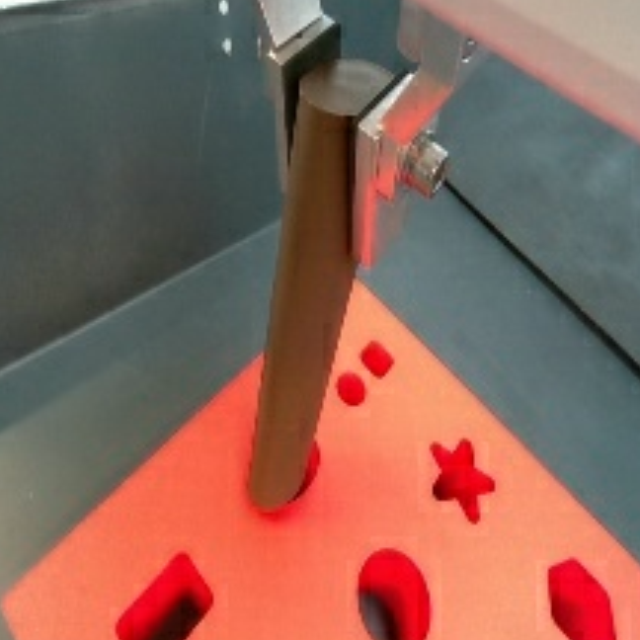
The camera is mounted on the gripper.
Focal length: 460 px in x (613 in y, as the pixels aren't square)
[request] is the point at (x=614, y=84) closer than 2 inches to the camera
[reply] no
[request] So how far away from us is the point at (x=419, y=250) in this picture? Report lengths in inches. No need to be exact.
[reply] 16 inches from the camera.
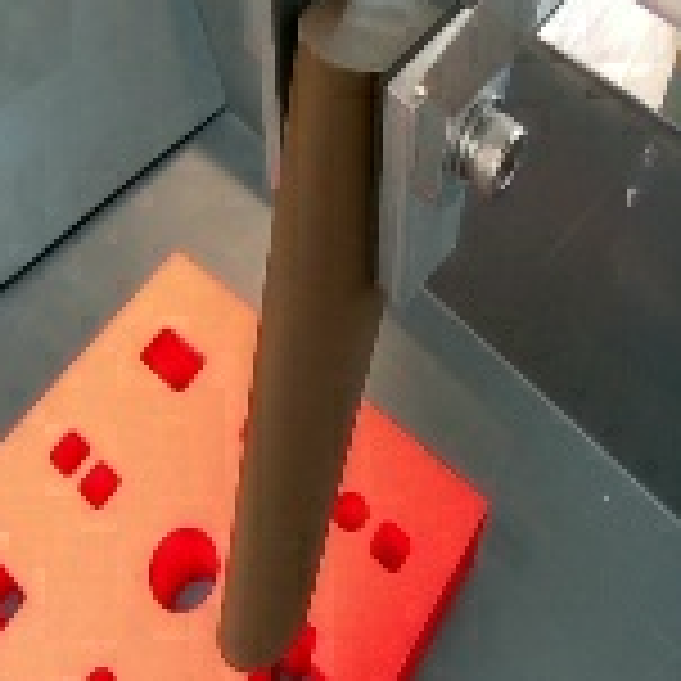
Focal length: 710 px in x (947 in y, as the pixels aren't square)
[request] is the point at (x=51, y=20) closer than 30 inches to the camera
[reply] yes
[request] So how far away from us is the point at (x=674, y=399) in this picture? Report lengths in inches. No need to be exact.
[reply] 16 inches from the camera.
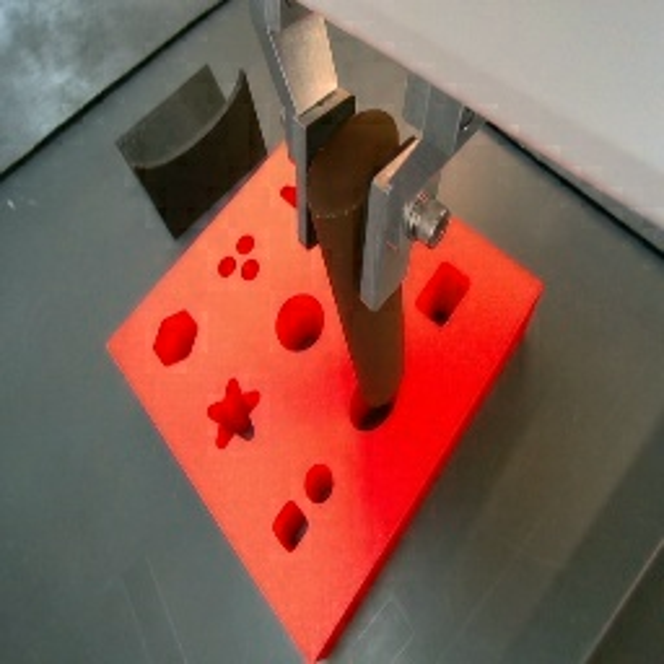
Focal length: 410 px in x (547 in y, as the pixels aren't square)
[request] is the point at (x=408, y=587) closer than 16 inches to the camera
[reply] yes
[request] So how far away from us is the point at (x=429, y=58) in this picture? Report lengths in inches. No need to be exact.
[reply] 3 inches from the camera.
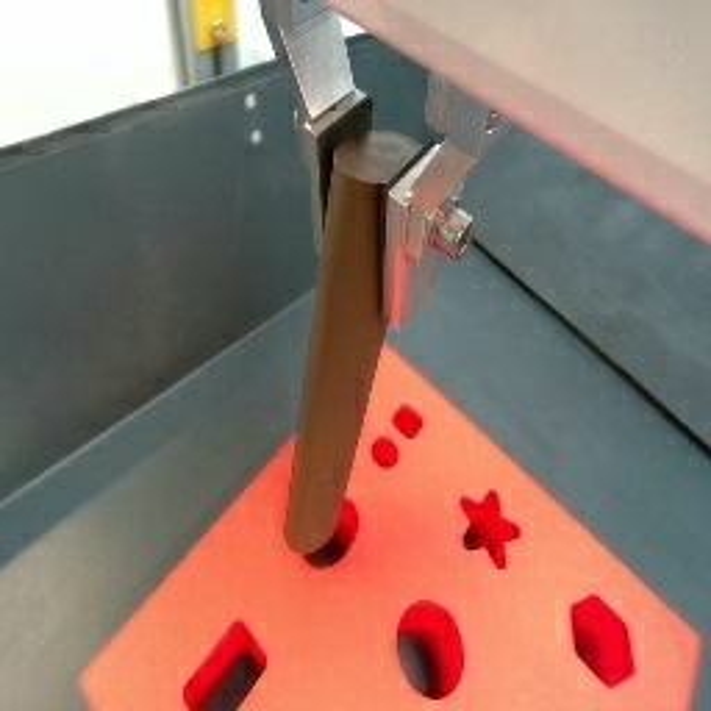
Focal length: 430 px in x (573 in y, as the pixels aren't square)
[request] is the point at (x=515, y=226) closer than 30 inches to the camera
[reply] yes
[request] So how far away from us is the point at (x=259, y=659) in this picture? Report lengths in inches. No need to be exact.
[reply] 8 inches from the camera.
